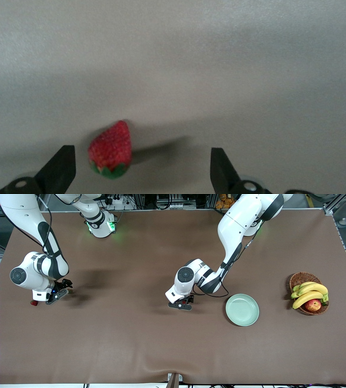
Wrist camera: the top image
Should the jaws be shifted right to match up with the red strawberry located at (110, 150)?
no
